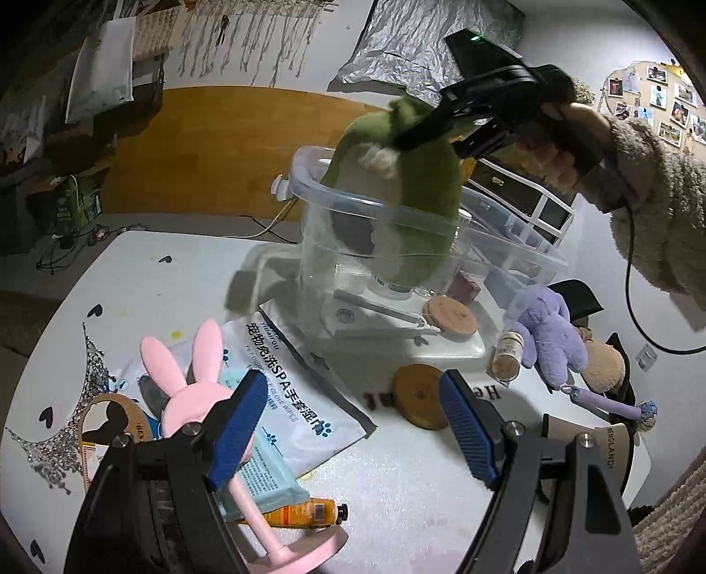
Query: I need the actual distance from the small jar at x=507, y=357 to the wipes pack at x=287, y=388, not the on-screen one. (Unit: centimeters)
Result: 32 cm
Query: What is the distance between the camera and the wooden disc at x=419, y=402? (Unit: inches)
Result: 12 in
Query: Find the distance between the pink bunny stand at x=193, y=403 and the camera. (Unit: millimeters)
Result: 169 mm
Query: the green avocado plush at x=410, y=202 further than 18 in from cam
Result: Nope
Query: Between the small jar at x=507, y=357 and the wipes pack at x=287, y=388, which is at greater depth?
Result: The small jar
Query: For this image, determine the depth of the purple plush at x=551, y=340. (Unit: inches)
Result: 16 in
